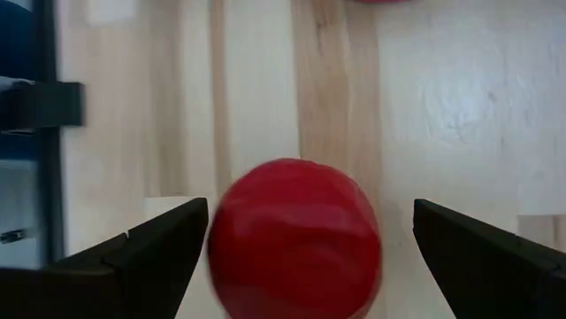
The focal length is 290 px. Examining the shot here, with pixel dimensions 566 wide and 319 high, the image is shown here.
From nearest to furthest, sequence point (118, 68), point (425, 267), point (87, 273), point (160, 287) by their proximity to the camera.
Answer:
point (87, 273) < point (160, 287) < point (425, 267) < point (118, 68)

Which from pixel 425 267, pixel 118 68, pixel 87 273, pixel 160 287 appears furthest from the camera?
pixel 118 68

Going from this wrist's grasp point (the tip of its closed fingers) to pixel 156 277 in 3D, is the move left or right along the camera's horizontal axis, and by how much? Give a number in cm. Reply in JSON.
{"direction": "left", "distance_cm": 4.3}

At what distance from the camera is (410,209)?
12.8 centimetres

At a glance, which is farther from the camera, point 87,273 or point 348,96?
point 348,96

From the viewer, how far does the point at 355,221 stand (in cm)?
8.4

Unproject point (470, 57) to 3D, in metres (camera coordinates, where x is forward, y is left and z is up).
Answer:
(0.123, -0.081, 0.045)

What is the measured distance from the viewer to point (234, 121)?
5.75 inches

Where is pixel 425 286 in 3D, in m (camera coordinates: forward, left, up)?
(0.126, -0.063, -0.055)

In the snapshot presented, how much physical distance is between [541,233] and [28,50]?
283 mm

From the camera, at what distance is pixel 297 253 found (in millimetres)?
81

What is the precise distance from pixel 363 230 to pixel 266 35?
107 mm

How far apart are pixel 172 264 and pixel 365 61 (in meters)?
0.114

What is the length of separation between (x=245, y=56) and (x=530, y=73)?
125mm

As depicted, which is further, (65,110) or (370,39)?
(65,110)

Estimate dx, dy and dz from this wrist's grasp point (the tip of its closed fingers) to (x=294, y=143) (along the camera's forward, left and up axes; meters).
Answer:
(0.030, 0.006, 0.027)

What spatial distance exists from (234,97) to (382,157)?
0.255 feet

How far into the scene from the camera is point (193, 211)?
9.2 cm

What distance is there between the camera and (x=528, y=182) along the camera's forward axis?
118 millimetres

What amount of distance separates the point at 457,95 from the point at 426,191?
0.044m

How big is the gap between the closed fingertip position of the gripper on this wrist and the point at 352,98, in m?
0.057

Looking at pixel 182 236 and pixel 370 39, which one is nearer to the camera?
pixel 182 236

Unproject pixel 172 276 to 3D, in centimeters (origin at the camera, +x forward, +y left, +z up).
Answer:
(8.1, 3.1, -3.2)

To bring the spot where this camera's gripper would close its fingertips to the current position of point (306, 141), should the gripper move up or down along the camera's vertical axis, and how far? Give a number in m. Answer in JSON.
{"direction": "up", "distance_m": 0.028}

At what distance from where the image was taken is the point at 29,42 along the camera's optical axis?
173 mm

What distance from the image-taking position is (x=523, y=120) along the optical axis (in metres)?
0.118

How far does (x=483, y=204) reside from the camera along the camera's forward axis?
12.1 centimetres
